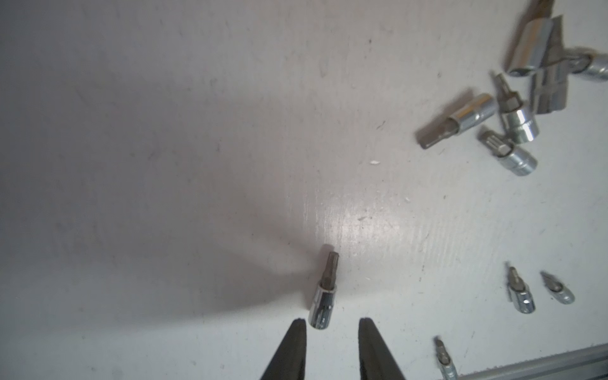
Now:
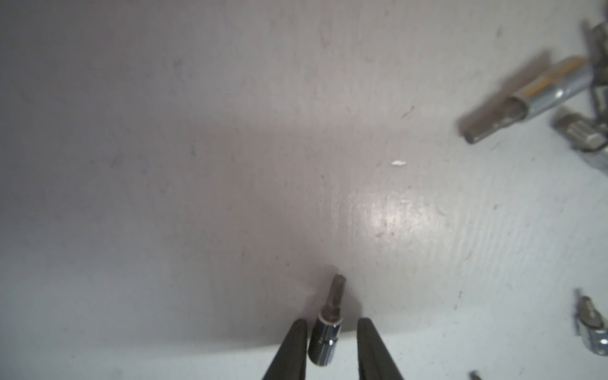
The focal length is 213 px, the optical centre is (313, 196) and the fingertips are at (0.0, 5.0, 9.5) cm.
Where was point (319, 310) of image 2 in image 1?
[317, 281]
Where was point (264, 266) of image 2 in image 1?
[269, 245]
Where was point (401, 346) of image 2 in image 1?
[378, 316]
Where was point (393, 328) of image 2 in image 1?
[373, 299]
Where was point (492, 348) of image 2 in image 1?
[450, 314]
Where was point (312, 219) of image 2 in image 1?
[309, 206]
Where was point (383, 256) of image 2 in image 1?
[364, 236]
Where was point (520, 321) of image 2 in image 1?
[468, 290]
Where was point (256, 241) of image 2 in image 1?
[264, 223]
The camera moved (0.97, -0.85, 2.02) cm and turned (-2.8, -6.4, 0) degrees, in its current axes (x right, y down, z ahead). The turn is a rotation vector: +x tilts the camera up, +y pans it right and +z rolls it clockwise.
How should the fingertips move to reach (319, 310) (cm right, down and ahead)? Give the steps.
In image 1: (317, 281)
Lens distortion: small
With the camera's turn undone = (317, 281) rotated by (2.8, 6.4, 0) degrees = (341, 270)
Disparity in y = 270 - 310 = -40 px
Pixels from centre = 270 - 196 = 74 px
Depth = (focal length * move down - pixels from centre * move ahead) / disparity = (213 * (-0.85) - 74 * 2.02) / (-40) = (-181.05 - 149.48) / (-40) = -330.53 / (-40) = 8.3 cm
Right of the camera ≈ 0.2 cm
Down from the camera ≈ 4.1 cm
From the fingertips = (right, down, depth) - fingertips = (0.2, 4.1, 8.3) - (0.0, 5.0, 9.5) = (0.2, -0.9, -1.2) cm
Would closing now pinch that exact spot? maybe
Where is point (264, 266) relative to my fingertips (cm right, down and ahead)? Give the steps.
In image 1: (269, 245)
Lens distortion: small
With the camera's turn undone = (269, 245) rotated by (2.8, 6.4, 0) degrees = (294, 233)
Disparity in y = 233 - 266 = -33 px
Pixels from centre = 233 - 196 = 37 px
Depth = (focal length * move down - pixels from centre * move ahead) / disparity = (213 * (-0.85) - 37 * 2.02) / (-33) = (-181.05 - 74.74) / (-33) = -255.79 / (-33) = 7.8 cm
Right of the camera ≈ -1.8 cm
Down from the camera ≈ 2.4 cm
From the fingertips = (right, down, depth) - fingertips = (-1.8, 2.4, 7.8) - (0.0, 5.0, 9.5) = (-1.8, -2.6, -1.7) cm
Would closing now pinch that exact spot? no
